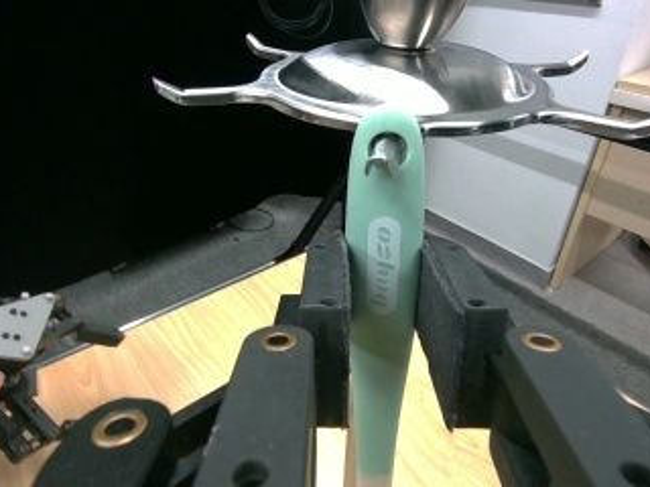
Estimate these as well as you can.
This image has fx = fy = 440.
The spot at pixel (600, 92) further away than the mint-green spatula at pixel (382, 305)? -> yes
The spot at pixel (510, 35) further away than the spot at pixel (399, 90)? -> yes
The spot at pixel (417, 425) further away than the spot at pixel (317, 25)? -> no
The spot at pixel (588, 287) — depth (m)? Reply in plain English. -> 1.56 m.
